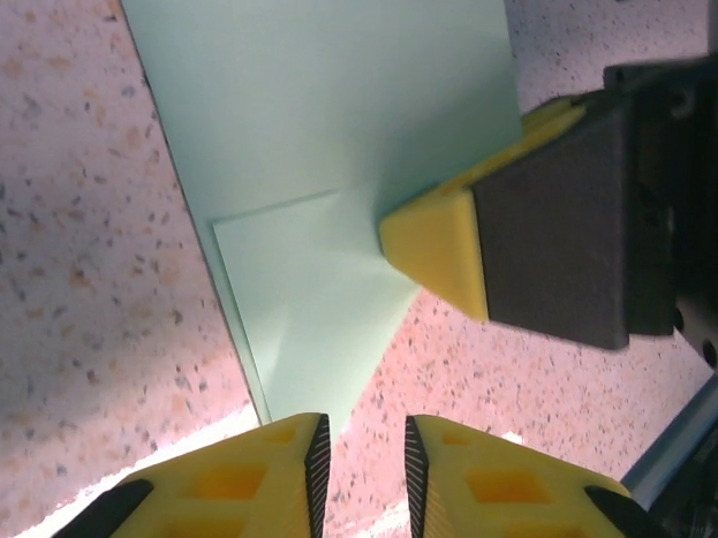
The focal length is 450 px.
Prompt: The spot at pixel (329,198) is how far from the camera? [millimeters] Leave out the unit.
Response: 140

Prompt: Between the spot at pixel (399,295) and the spot at pixel (28,182), what's the distance? [millimeters] Leave out the unit.
Response: 111

Prompt: What's the depth to the spot at pixel (187,51)? [millimeters] Leave out the unit.
Response: 119

Prompt: Which is closest to the camera between the spot at pixel (181,292) and the spot at pixel (28,182)?
Response: spot at pixel (28,182)

Prompt: How far back from the lens is the spot at pixel (370,303)? [millimeters] Leave out the unit.
Response: 155

Prompt: quick check: the spot at pixel (399,295) or the spot at pixel (302,426) closer to cam?
Response: spot at pixel (302,426)

